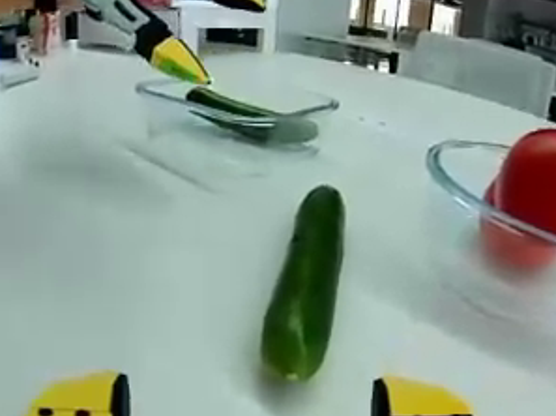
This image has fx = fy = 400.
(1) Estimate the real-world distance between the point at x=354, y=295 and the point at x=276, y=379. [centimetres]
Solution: 7.6 centimeters
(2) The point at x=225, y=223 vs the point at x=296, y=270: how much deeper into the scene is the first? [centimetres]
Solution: 8.5 centimeters
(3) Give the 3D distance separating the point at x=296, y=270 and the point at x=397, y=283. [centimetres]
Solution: 7.8 centimeters
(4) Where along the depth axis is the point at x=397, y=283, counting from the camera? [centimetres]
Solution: 23.2 centimeters
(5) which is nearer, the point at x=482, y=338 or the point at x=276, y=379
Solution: the point at x=276, y=379
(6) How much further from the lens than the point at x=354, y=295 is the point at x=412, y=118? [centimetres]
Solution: 38.9 centimeters
